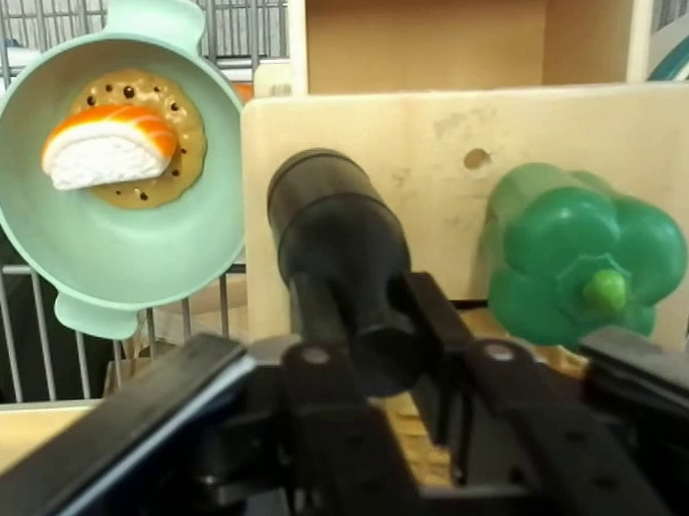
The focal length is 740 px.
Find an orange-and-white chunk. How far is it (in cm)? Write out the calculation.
Position in the image: (113, 152)
Opposite edges: (41, 153), (178, 134)
Apparent size = √((178 - 41)² + (153 - 134)²) = 138 px
True size ≈ 5.9 cm
Distance from the camera = focal length × true size / apparent size = 740 × 5.9 / 138 = 31.6 cm
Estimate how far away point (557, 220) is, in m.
0.192
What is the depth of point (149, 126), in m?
0.313
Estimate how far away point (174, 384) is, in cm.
11.6
